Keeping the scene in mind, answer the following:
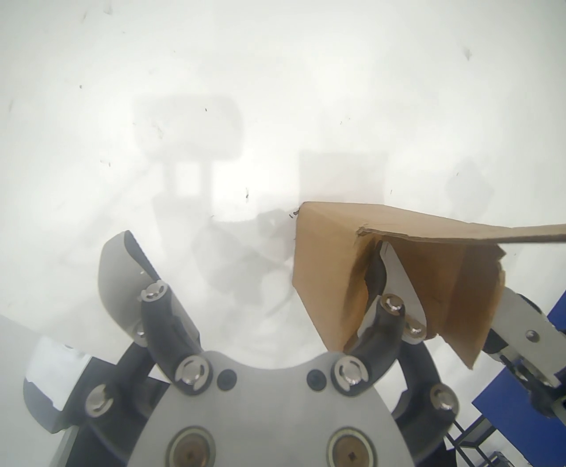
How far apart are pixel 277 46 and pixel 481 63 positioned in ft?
0.647

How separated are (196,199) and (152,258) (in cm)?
6.0

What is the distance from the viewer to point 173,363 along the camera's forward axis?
0.063 metres

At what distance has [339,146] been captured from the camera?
0.560 feet

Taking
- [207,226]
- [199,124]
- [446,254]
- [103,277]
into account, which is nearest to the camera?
[103,277]

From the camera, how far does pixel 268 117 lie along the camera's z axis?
154 millimetres

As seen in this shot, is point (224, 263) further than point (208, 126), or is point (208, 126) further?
point (224, 263)

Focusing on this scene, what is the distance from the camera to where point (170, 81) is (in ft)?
0.442

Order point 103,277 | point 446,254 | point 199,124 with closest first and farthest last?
1. point 103,277
2. point 446,254
3. point 199,124

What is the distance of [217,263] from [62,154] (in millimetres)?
132

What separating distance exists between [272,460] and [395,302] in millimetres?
68

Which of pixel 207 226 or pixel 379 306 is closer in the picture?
pixel 379 306

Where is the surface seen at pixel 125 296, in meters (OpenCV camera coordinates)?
(-0.055, 0.023, 0.075)

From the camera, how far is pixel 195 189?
6.21 inches

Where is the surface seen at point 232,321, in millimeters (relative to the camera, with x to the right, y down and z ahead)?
(-40, 83, 198)

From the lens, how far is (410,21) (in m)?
0.153

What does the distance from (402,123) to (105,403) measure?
24.7 cm

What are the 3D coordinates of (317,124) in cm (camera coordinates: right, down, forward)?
(3.3, -8.4, 16.2)

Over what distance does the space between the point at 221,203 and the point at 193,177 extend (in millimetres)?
27

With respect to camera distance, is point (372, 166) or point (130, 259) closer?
point (130, 259)

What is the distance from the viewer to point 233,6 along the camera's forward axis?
129 millimetres

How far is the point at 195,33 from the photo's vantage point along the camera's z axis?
130 mm

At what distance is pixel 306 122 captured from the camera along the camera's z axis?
0.526 ft
